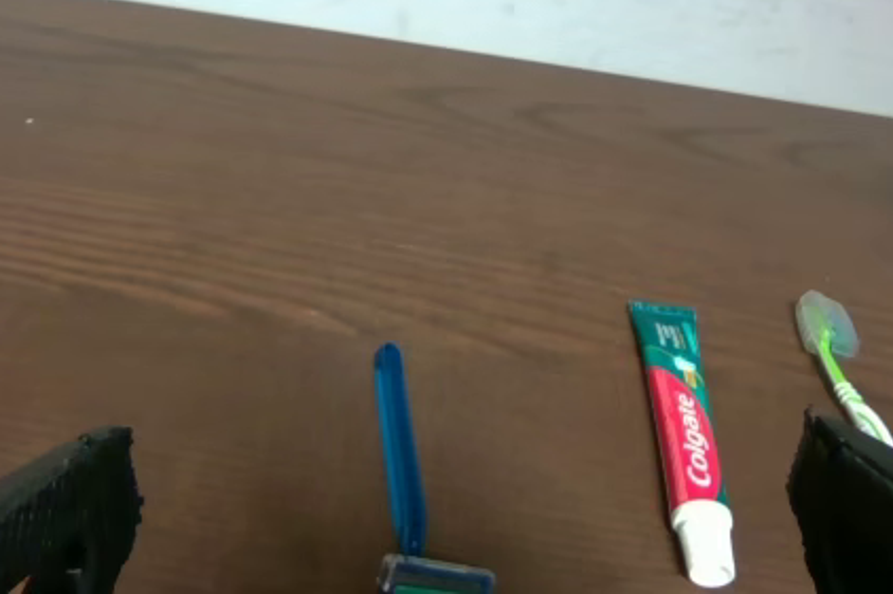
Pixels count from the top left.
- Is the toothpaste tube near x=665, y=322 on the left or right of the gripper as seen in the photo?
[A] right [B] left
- [A]
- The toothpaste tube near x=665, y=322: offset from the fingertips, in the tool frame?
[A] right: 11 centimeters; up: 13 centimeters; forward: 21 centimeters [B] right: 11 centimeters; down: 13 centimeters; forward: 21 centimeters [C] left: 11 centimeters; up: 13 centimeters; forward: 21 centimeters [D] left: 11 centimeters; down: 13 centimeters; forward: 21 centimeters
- [B]
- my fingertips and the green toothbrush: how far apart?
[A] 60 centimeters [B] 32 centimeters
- [B]
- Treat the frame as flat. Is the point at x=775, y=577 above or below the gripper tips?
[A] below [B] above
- [A]
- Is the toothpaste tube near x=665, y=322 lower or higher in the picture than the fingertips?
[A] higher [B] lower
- [A]
